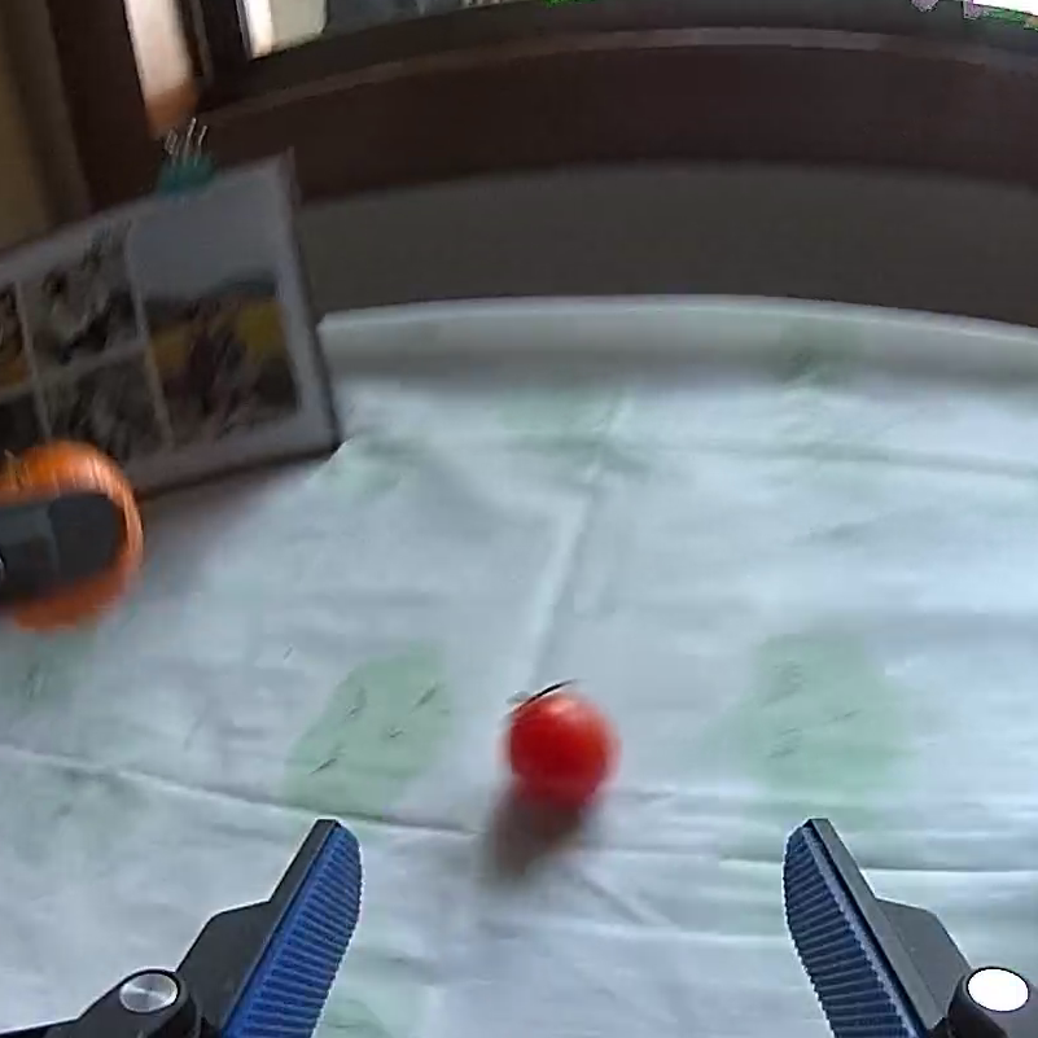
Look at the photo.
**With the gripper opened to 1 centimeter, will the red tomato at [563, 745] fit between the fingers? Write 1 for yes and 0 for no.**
0

